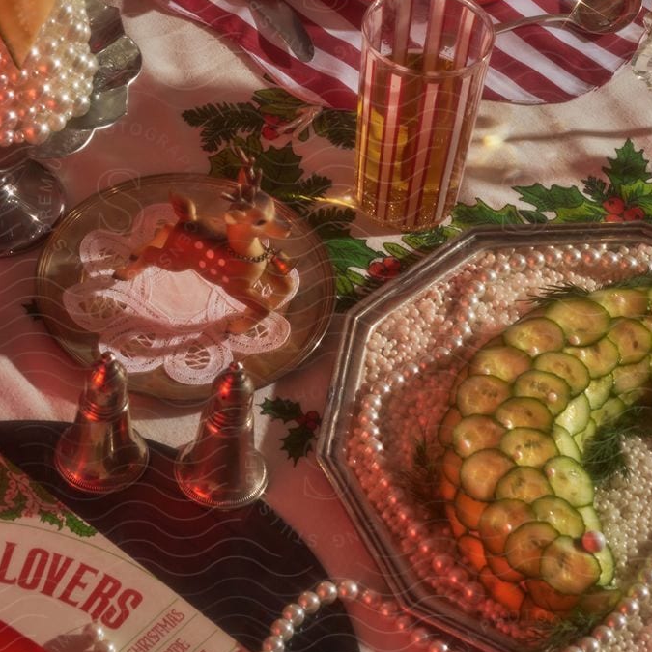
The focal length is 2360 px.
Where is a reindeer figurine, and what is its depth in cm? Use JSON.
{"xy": [224, 249], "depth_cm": 126.1}
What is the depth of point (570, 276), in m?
1.294
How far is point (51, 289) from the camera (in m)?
1.280
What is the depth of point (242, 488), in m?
1.193
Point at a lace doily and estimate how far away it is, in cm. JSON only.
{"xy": [165, 310], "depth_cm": 127.5}
